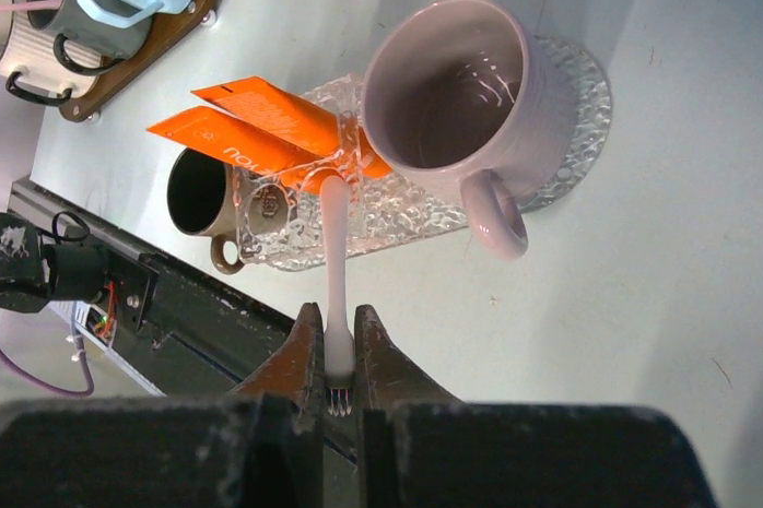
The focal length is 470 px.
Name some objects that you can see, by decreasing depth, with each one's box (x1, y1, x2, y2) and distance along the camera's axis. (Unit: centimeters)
1. brown mug: [167, 149, 289, 275]; 35.7 cm
2. clear textured glass tray: [234, 37, 612, 271]; 30.8 cm
3. orange packet: [148, 106, 331, 194]; 26.1 cm
4. orange packet: [192, 76, 390, 178]; 24.3 cm

